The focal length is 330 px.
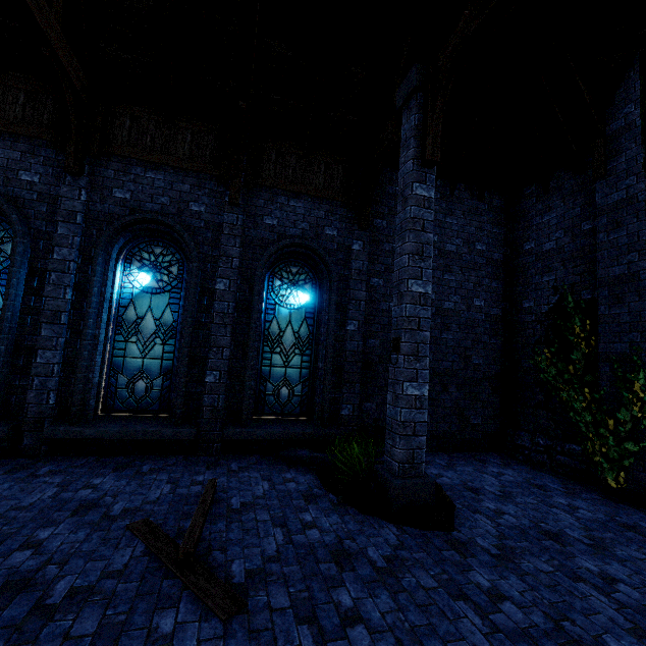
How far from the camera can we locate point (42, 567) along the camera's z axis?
10.2ft

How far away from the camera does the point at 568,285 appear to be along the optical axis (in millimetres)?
7486

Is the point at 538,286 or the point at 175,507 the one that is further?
the point at 538,286

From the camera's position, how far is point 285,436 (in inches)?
266

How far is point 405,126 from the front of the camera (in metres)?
5.61

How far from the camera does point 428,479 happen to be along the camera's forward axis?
481cm

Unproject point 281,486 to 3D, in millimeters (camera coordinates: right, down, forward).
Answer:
(-680, 2689, 5377)

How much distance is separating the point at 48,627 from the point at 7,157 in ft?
24.8

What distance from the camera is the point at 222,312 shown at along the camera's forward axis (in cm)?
689

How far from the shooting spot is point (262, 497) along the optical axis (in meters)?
4.92

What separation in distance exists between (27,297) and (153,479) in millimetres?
4123

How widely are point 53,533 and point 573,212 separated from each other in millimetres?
10796

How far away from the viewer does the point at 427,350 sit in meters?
5.08

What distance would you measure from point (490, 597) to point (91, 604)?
3.58 meters

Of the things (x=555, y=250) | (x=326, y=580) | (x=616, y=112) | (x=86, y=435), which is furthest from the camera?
(x=555, y=250)

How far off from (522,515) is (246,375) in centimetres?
529

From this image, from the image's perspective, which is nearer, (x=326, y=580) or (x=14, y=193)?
(x=326, y=580)

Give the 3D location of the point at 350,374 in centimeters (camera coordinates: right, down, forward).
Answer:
(62, 119, 756)

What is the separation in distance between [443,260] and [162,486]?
787cm

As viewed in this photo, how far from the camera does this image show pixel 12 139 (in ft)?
20.1

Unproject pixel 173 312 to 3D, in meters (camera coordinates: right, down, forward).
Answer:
(-3.23, -0.24, 7.05)

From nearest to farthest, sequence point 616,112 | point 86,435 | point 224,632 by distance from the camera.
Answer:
point 224,632, point 86,435, point 616,112

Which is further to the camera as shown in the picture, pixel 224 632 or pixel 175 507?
pixel 175 507
